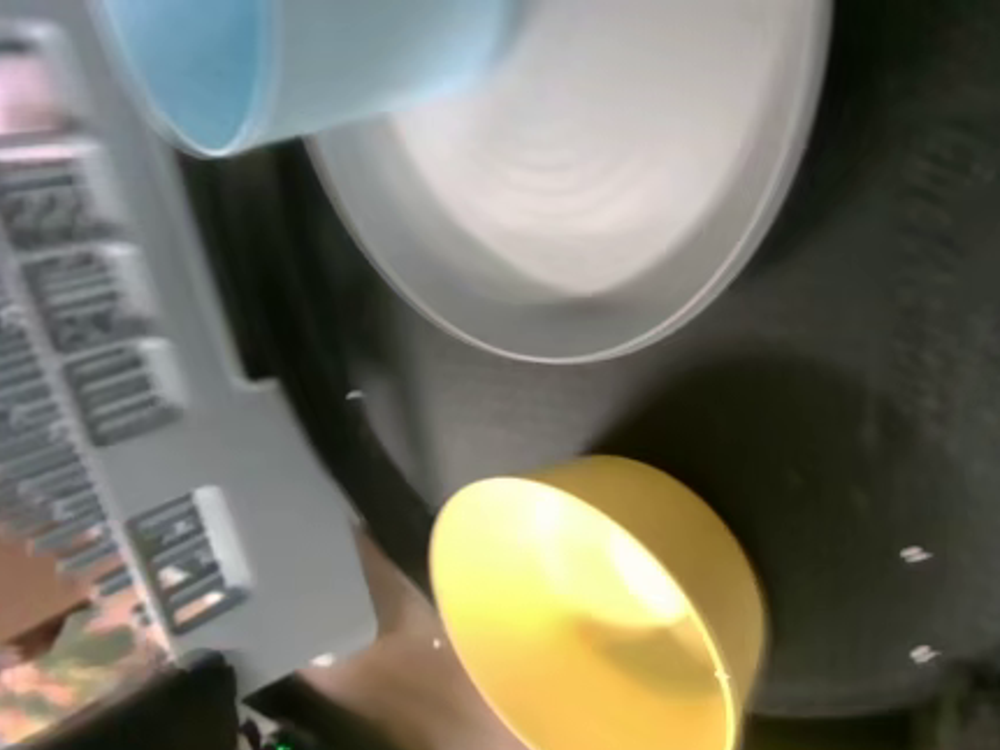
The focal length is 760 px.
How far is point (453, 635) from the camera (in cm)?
27.8
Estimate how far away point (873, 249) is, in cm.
18.3
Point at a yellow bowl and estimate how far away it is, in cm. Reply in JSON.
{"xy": [595, 583], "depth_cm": 28.8}
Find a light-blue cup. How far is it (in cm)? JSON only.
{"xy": [367, 45], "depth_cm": 17.8}
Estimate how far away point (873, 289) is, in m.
0.187
